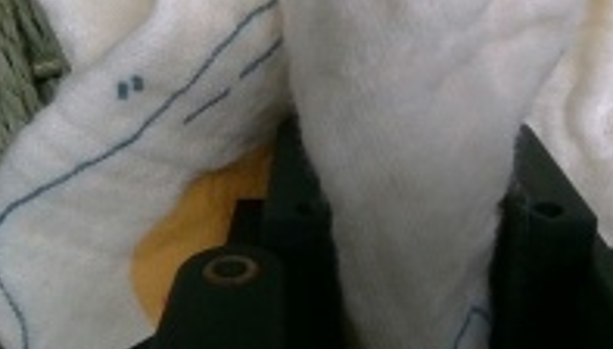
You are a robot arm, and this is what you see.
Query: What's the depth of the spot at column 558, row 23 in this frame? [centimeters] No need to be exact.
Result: 8 centimeters
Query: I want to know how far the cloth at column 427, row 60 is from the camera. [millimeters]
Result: 74 millimeters
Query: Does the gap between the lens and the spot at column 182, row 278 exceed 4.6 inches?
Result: No
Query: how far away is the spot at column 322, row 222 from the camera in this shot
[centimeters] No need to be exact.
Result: 8 centimeters
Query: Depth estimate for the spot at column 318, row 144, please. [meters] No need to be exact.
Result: 0.08 meters
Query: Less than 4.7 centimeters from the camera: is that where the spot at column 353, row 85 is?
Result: No
